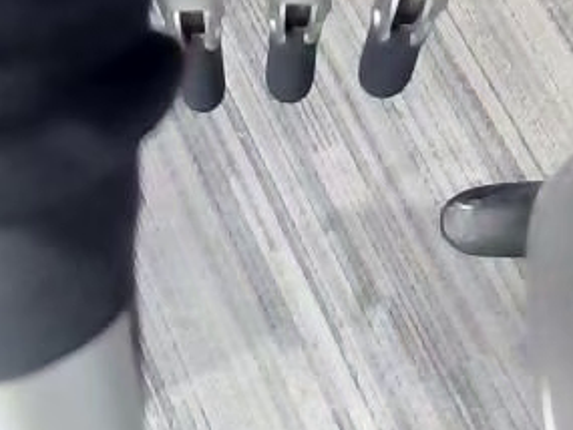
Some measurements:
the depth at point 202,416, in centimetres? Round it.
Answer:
73 centimetres
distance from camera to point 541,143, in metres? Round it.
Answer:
0.62 metres
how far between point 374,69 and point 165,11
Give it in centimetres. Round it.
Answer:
10 centimetres
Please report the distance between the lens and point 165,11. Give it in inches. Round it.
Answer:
5 inches
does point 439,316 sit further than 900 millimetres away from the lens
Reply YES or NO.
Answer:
NO
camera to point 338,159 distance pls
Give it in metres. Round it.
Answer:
0.68 metres
